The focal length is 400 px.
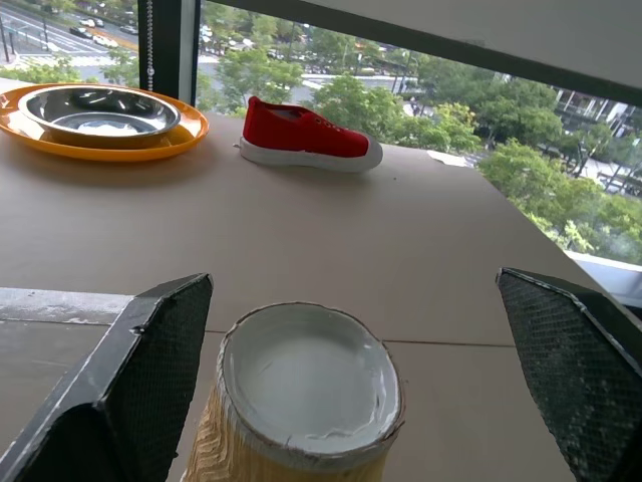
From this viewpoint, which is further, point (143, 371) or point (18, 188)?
point (18, 188)

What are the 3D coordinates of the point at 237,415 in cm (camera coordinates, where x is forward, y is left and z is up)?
(8.8, 1.7, -3.9)

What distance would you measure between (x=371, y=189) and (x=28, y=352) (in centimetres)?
33.5

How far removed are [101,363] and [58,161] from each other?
1.134 feet

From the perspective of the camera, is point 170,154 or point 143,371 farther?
point 170,154

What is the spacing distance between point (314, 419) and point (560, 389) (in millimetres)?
51

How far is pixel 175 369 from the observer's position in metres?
0.08

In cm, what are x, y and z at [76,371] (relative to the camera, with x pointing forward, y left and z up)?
(6.2, 3.7, -2.0)

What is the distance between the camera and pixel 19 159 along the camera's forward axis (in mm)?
328

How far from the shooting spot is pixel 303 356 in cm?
10.5

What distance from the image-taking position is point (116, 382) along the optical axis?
60 millimetres

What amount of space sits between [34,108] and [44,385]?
0.33m

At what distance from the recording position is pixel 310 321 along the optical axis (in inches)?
4.45

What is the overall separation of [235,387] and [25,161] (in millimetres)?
338

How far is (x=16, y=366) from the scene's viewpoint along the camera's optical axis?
6.92 inches

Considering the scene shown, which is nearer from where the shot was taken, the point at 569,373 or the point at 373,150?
the point at 569,373

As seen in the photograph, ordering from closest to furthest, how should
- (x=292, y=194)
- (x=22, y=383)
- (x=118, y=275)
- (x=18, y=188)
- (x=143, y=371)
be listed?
(x=143, y=371), (x=22, y=383), (x=118, y=275), (x=18, y=188), (x=292, y=194)

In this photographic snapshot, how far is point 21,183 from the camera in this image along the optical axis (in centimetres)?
29.9

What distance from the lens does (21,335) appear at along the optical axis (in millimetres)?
189

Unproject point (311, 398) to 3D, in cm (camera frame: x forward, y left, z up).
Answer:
(9.5, 0.1, -3.8)

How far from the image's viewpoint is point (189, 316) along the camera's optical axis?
8.4cm

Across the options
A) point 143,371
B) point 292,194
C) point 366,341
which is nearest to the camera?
point 143,371

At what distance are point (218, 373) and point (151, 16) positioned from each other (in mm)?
731
